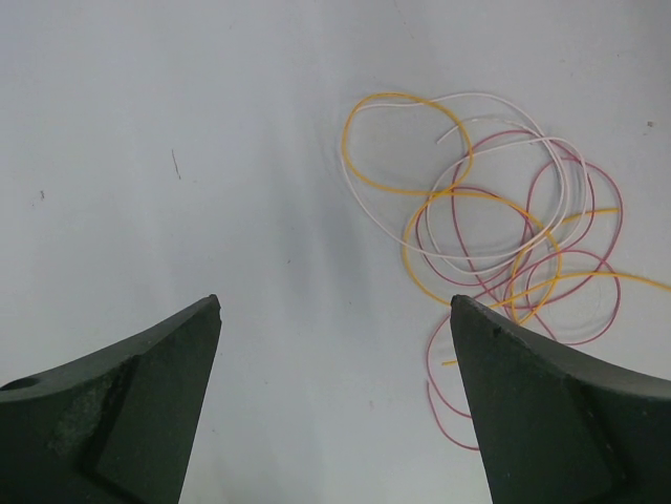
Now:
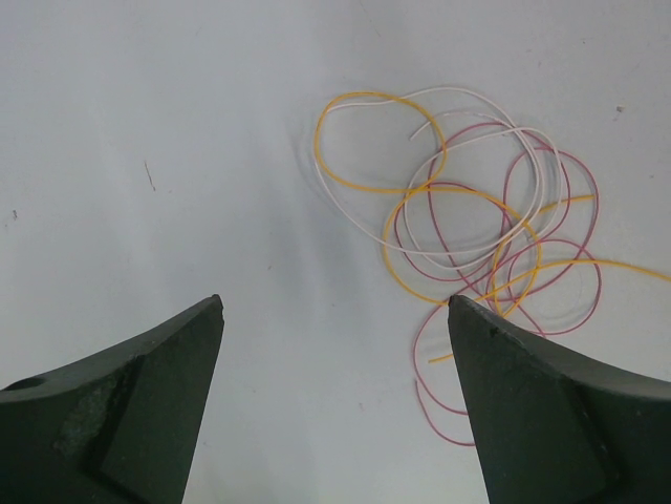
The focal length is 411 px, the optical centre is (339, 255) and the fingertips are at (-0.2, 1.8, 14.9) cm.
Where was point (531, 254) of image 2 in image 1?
[551, 263]
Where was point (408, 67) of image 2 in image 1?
[439, 71]
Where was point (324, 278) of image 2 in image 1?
[341, 276]
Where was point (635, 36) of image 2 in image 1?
out of view
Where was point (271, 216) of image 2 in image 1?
[292, 212]
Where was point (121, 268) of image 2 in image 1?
[139, 256]
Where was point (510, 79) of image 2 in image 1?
[541, 88]
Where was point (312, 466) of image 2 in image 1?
[319, 462]
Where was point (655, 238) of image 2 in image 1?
out of view
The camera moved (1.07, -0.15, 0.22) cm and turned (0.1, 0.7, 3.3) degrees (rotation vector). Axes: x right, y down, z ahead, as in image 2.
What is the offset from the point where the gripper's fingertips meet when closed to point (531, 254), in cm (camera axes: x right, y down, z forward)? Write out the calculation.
In image 1: (551, 263)
Lens distortion: small
Corrected for the turn = (551, 263) rotated by (-0.1, -0.7, -3.3) degrees = (545, 252)
Disparity in x = 545 - 531 = 14 px
Pixels from centre = 545 - 339 = 206 px
Depth = (focal length * move right - pixels from centre * move ahead) / disparity = (411 * 1.07 - 206 * 0.22) / 14 = (439.77 - 45.32) / 14 = 394.45 / 14 = 28.2 cm
Right of the camera = (x - centre x) * depth / focal length = (531 - 339) * 28.2 / 411 = 13.2 cm
Down from the camera = (y - centre y) * depth / focal length = (254 - 255) * 28.2 / 411 = -0.1 cm
Offset = (right, down, depth) - fingertips = (13.2, -0.1, 28.2) - (-0.2, 1.8, 14.9) = (13.4, -1.9, 13.3) cm
Between the fingers? no
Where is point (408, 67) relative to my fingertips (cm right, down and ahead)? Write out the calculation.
In image 1: (439, 71)
Lens distortion: small
Corrected for the turn = (439, 71) rotated by (-0.1, -0.7, -3.3) degrees = (423, 67)
Disparity in x = 423 - 408 = 15 px
Pixels from centre = 423 - 339 = 84 px
Depth = (focal length * move right - pixels from centre * move ahead) / disparity = (411 * 1.07 - 84 * 0.22) / 15 = (439.77 - 18.48) / 15 = 421.29 / 15 = 28.1 cm
Right of the camera = (x - centre x) * depth / focal length = (408 - 339) * 28.1 / 411 = 4.7 cm
Down from the camera = (y - centre y) * depth / focal length = (67 - 255) * 28.1 / 411 = -12.9 cm
Offset = (right, down, depth) - fingertips = (4.7, -12.9, 28.1) - (-0.2, 1.8, 14.9) = (4.9, -14.7, 13.2) cm
Between the fingers? no
